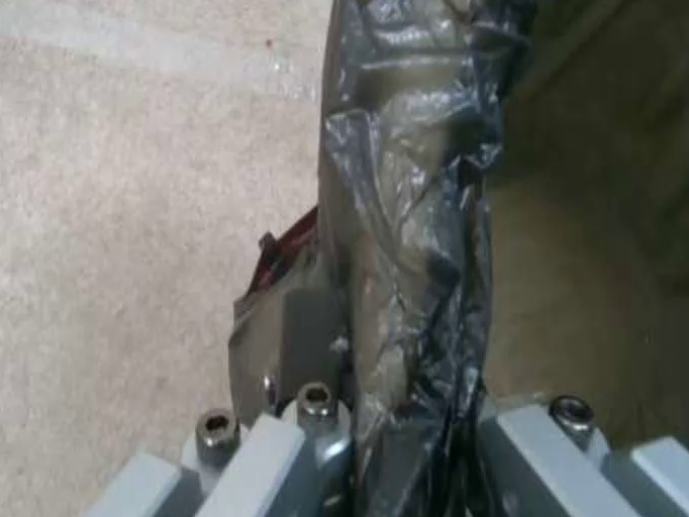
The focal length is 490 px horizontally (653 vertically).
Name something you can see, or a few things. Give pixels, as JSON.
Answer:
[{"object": "folded black bag", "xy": [402, 211]}]

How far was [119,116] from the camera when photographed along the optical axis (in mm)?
471

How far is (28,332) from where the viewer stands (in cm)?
37.9

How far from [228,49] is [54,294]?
282mm

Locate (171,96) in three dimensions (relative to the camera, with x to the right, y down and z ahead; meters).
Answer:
(-0.182, -0.128, 0.504)

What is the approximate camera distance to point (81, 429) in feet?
1.224

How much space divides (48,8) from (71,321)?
0.826 feet

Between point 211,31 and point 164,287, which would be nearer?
point 164,287

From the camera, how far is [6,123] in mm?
419

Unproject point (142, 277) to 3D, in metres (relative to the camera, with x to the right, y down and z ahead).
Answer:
(-0.184, 0.013, 0.434)

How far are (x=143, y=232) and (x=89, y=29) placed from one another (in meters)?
0.180

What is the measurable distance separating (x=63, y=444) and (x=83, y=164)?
19.4 centimetres

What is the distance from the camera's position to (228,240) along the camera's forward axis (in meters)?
0.481

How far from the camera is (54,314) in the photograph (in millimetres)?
392

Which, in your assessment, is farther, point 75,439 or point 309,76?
point 309,76

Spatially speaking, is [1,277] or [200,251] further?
[200,251]

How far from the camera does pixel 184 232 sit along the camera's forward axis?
18.25 inches

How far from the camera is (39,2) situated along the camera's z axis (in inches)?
18.48
